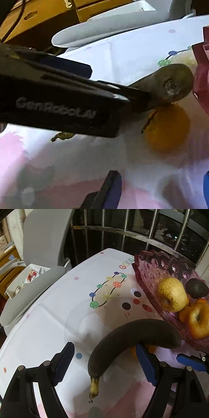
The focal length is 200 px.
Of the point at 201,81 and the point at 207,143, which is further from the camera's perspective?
the point at 207,143

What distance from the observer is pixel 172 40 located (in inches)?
11.14

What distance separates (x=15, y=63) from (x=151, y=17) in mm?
334

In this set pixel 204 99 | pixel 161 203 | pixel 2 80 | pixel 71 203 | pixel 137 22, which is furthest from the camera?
pixel 137 22

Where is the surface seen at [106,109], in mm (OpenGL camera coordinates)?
(1, -2, -89)

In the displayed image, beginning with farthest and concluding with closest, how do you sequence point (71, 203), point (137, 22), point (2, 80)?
point (137, 22), point (71, 203), point (2, 80)

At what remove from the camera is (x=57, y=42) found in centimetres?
36.0

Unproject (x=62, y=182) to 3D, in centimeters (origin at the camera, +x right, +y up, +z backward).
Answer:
(-4.4, -7.2, -18.0)

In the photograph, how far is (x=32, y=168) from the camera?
0.674 feet

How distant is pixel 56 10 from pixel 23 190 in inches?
39.96

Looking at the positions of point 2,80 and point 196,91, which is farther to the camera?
point 196,91

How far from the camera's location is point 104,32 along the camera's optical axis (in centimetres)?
35.0

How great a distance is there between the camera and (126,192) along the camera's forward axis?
152mm

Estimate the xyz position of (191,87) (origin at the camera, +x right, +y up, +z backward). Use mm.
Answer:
(49, 10, -105)

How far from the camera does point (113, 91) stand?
101 mm

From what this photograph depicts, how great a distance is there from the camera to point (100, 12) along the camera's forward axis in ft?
3.342

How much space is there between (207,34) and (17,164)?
0.802 ft

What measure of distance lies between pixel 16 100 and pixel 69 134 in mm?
145

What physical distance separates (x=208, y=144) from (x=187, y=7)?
43.8cm

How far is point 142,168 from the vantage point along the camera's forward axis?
0.528 ft

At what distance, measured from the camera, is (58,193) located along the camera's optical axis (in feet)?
0.570

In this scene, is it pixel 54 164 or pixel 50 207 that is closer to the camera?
pixel 50 207
